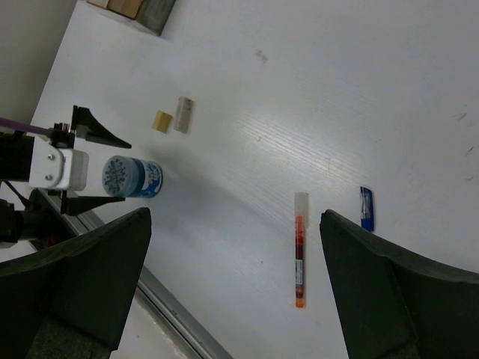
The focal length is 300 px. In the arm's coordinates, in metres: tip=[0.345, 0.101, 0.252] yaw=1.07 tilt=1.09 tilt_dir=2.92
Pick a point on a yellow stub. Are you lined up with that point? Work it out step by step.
Yellow stub: at (162, 120)
Spot straight below the gripper: (334, 219)
Offset right in the picture ≈ -0.268 m
Offset up in the picture ≈ 0.165 m
Picture right, in the arm's axes = (cos(yaw), sin(yaw)) = (cos(1.07), sin(1.07)) = (0.480, 0.877)
Picture up, in the arm's axes = (-sin(yaw), cos(yaw)) = (-0.877, 0.480)
Move = offset right * picture right + offset up * picture up = -0.268 * (0.480, 0.877) + 0.165 * (-0.877, 0.480) = (-0.273, -0.156) m
New position = tip + move = (0.345, 0.101) + (-0.273, -0.156) = (0.072, -0.055) m
Length of the move = sqrt((-0.273)^2 + (-0.156)^2) = 0.314 m
Lined up (within 0.02 m)? 0.314 >= 0.02, so no
